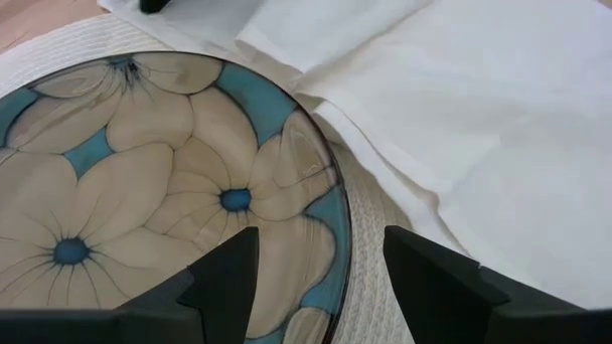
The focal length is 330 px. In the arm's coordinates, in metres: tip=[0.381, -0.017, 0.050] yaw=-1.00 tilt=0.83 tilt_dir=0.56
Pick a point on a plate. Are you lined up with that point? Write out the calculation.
Plate: at (315, 251)
Going straight down, the gripper lands at: (316, 262)
Error right in the image ~ 0.000 m
Error up in the image ~ 0.005 m
Image right, in the arm's axes = (cos(yaw), sin(yaw)) = (cos(-1.00), sin(-1.00)) = (0.540, -0.841)
Image up, in the arm's axes = (-sin(yaw), cos(yaw)) = (0.841, 0.540)
Move = error right * image right + error up * image up = 0.000 * (0.540, -0.841) + 0.005 * (0.841, 0.540) = (0.004, 0.003) m
Goal = tip + move = (0.381, -0.017) + (0.004, 0.003) = (0.385, -0.014) m
Distance to move = sqrt(0.004**2 + 0.003**2) = 0.005 m
Lined up (within 0.02 m)? 0.005 < 0.02, so yes
